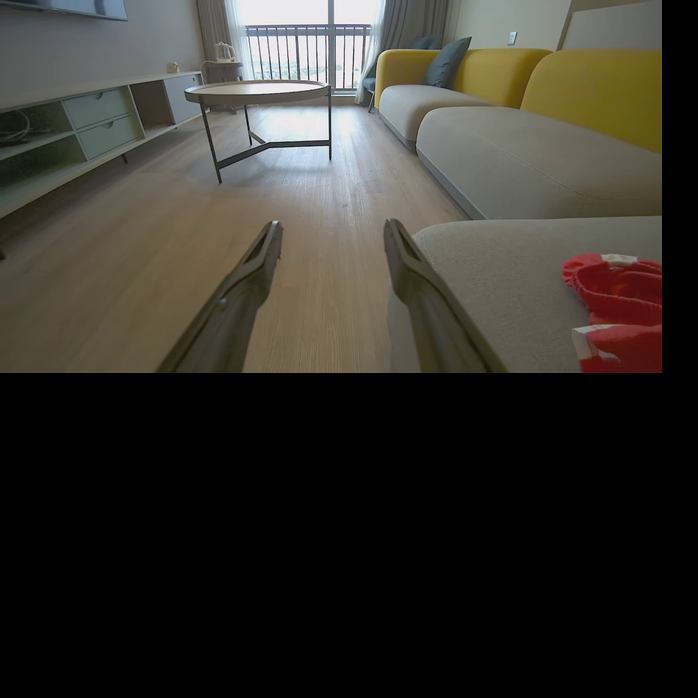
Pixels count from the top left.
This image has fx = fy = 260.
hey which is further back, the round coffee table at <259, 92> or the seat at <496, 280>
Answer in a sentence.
I think the round coffee table.
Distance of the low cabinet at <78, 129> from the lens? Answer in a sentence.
Its depth is about 1.2 metres.
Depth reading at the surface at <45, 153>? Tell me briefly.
1.2 metres or so.
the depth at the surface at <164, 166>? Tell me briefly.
Around 1.6 metres.
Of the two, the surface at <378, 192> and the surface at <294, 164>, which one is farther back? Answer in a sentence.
The surface at <294, 164> lies farther out.
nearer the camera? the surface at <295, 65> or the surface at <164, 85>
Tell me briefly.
Should be the surface at <164, 85>.
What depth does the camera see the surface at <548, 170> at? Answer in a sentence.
That's 0.6 metres.
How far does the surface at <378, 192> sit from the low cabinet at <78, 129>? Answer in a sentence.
I get 1.5 metres.
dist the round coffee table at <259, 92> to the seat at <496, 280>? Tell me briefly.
Best guess: 1.2 metres.
